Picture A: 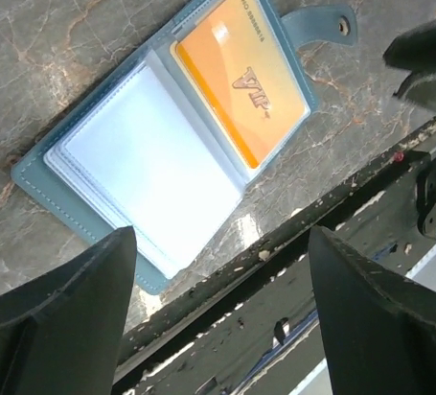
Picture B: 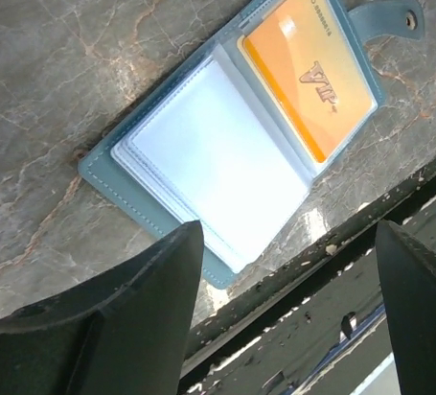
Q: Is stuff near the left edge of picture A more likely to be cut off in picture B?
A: No.
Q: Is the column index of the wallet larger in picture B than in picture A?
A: Yes.
